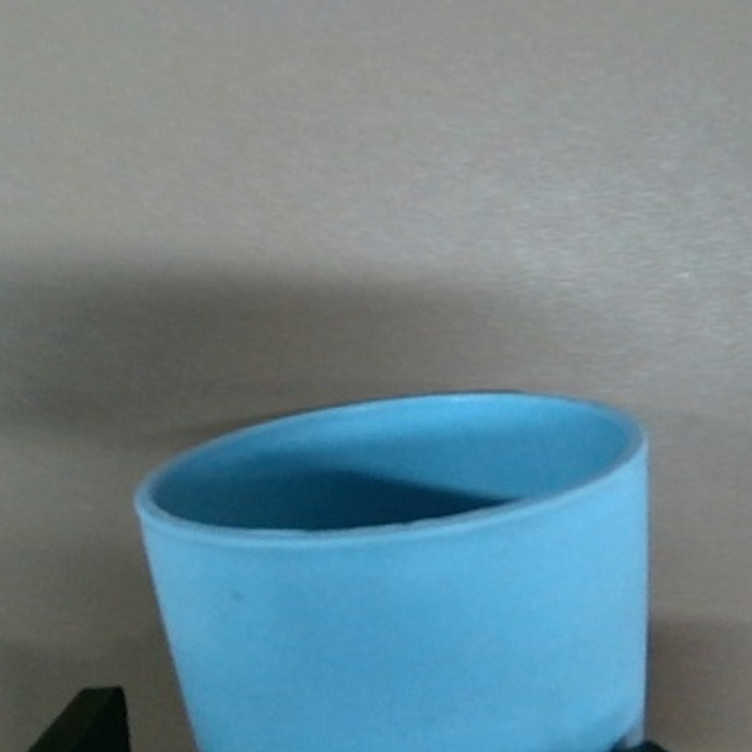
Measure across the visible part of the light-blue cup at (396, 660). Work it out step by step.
Physical span ~ 7.5 cm
Opposite edges: (174, 660), (642, 660)
Span in pixels = 642 - 174 = 468 px
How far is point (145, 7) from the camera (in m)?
0.156
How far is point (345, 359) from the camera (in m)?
0.165
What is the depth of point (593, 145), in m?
0.163
